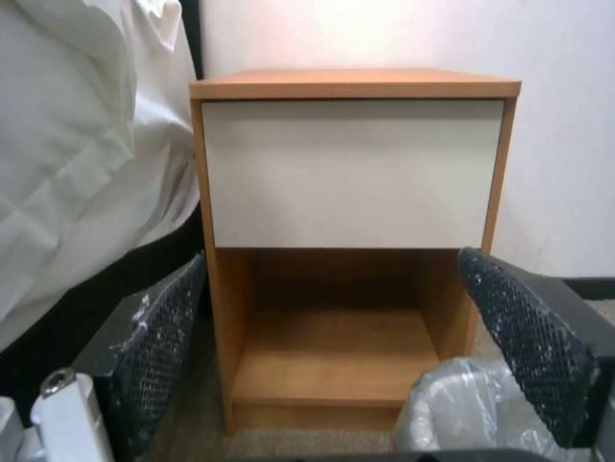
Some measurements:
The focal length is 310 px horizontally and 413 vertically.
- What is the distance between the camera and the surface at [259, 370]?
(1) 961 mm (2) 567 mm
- 2
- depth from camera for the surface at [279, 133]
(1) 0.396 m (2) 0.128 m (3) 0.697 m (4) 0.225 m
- 1
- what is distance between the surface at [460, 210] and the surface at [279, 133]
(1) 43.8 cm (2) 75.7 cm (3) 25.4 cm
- 3
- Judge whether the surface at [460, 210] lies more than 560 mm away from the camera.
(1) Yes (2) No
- 2
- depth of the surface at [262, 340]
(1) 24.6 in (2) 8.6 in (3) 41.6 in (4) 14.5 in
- 1
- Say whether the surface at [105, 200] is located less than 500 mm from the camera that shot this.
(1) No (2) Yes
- 2
